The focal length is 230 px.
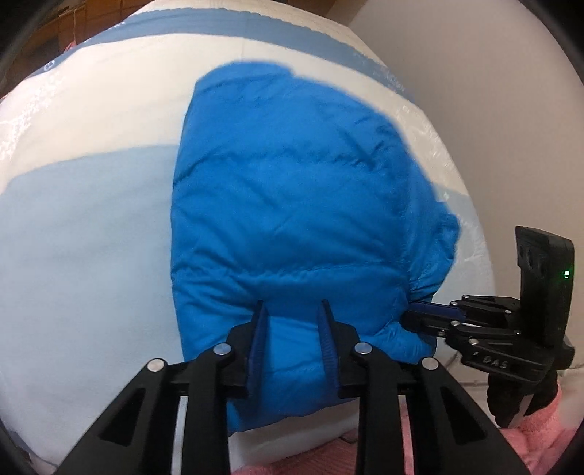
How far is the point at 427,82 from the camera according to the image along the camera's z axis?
53.7 cm

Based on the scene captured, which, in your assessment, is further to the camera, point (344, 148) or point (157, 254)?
point (157, 254)

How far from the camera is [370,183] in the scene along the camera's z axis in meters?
0.131

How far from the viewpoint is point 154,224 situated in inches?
6.33

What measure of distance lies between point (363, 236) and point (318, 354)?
0.224ft

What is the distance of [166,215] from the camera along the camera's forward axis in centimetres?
16.8

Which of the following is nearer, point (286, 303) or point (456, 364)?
point (286, 303)

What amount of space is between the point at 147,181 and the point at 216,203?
0.360ft

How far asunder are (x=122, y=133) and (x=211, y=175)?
0.519 ft

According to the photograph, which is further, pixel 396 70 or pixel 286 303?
pixel 396 70

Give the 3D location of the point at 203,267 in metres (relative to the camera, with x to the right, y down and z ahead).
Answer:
(-0.047, 0.010, 0.112)

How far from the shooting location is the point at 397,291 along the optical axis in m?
0.131

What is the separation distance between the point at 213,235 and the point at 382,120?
151 millimetres

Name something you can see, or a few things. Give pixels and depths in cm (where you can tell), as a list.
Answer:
- plain wall [492,91]
- bright blue padded jacket [292,204]: 11.5 cm

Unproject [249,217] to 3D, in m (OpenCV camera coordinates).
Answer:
(-0.022, -0.016, 0.112)

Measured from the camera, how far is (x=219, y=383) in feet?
0.196

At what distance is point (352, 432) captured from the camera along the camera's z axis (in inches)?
6.60

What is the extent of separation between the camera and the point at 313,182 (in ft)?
0.394
